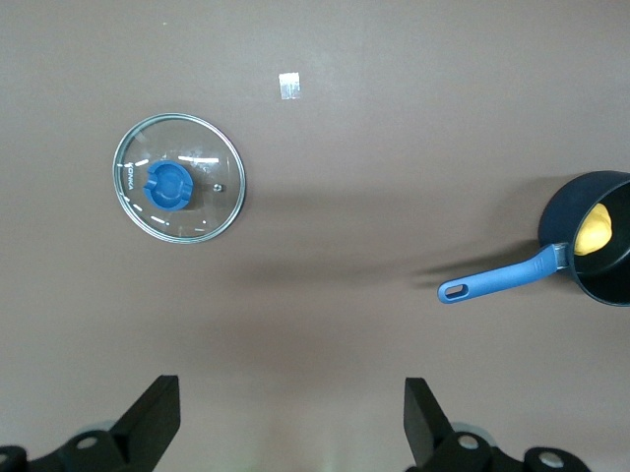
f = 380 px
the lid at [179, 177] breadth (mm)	168
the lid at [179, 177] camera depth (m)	0.451
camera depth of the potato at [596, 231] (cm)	49.9
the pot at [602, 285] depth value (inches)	20.8
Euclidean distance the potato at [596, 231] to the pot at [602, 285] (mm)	87
